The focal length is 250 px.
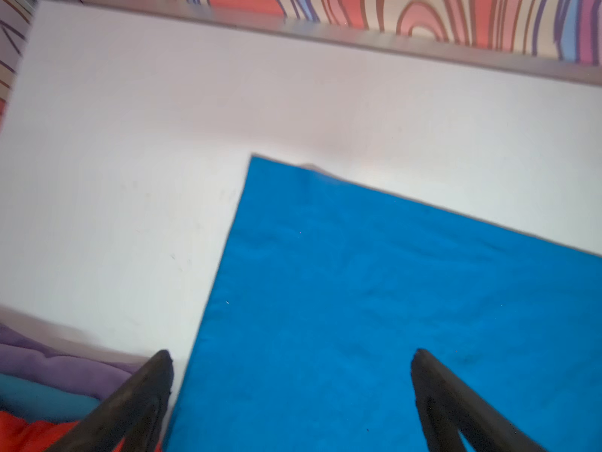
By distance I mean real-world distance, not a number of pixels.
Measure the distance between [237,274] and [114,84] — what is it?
24.6 centimetres

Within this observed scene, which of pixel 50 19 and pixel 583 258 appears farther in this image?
pixel 50 19

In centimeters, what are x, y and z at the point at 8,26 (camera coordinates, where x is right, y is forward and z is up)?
(-37.0, 30.0, 23.5)

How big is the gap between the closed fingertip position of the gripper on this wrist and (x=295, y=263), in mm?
163

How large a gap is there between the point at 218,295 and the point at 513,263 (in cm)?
29.3

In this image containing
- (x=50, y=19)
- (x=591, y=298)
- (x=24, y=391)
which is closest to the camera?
(x=24, y=391)

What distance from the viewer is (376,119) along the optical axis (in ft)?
0.894

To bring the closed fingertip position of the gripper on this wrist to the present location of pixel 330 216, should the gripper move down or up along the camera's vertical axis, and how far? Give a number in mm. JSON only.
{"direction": "up", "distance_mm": 59}

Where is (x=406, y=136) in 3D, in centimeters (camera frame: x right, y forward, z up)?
(11.2, 27.1, 8.9)

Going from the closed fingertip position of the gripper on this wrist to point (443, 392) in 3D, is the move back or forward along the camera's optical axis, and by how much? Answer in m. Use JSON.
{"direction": "back", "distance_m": 0.019}

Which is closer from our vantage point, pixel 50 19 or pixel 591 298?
pixel 591 298

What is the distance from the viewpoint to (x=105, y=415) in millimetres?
64

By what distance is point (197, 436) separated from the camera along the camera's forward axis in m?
0.241

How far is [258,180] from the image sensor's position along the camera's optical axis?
0.870 ft

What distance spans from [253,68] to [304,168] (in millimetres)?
123

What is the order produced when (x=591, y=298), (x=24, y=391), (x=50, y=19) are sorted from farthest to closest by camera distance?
(x=50, y=19), (x=591, y=298), (x=24, y=391)

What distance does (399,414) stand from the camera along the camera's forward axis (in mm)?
243

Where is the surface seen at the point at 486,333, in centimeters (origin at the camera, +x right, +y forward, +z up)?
(17.7, 25.0, -9.6)

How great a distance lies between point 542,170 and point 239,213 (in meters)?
0.313

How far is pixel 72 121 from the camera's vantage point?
10.72 inches

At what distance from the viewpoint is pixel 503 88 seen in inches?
10.85

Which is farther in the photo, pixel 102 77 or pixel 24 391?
pixel 102 77

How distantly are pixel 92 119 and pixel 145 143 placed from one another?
0.222 ft

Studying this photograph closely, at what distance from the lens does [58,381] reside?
0.745ft

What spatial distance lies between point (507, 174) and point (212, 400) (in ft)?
1.191

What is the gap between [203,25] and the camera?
0.930 ft

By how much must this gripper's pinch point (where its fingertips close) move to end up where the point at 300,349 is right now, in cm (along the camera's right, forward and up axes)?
(0.4, 15.3, -6.3)
